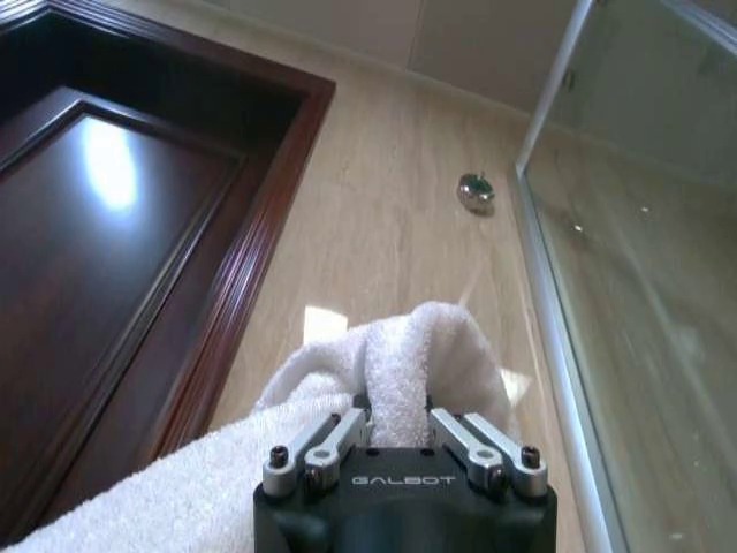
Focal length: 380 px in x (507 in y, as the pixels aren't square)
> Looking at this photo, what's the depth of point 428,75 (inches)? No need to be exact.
49
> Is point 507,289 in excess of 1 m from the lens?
no
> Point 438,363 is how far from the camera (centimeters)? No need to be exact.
21
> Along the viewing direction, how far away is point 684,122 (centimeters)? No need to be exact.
53
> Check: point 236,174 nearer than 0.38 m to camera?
no
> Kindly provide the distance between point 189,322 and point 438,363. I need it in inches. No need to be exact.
23
